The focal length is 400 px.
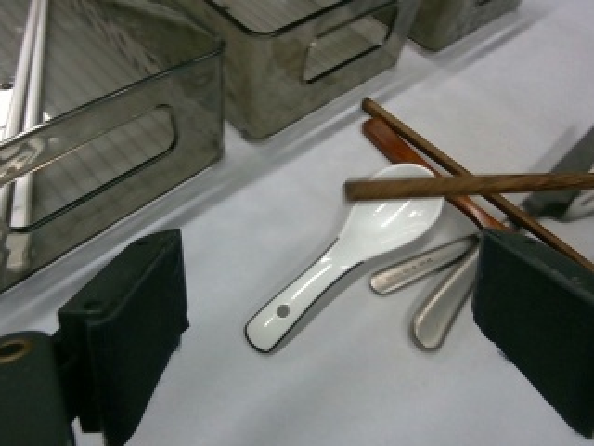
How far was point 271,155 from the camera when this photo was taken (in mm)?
254

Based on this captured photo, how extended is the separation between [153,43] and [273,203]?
120 millimetres

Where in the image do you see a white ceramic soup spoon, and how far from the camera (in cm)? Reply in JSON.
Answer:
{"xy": [342, 255], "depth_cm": 20.7}

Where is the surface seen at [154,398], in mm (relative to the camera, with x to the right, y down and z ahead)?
(-61, 75, 173)

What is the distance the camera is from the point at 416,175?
0.230 m

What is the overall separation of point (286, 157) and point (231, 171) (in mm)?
37

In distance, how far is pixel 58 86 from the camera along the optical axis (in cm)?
26.0

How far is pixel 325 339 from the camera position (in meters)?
0.196

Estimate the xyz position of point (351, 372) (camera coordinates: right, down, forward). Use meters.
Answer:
(0.026, 0.070, 0.188)

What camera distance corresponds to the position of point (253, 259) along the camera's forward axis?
8.43 inches

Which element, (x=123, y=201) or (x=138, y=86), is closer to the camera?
(x=138, y=86)

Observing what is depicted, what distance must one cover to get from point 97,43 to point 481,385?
0.325 metres

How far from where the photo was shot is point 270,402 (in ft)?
0.582

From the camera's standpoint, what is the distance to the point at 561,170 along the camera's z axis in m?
0.255

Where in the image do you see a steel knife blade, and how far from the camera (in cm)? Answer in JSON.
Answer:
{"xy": [578, 158], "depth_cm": 26.1}

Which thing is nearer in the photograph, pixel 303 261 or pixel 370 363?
pixel 370 363

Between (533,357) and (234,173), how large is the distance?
0.192 meters

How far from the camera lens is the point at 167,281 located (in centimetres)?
8.7
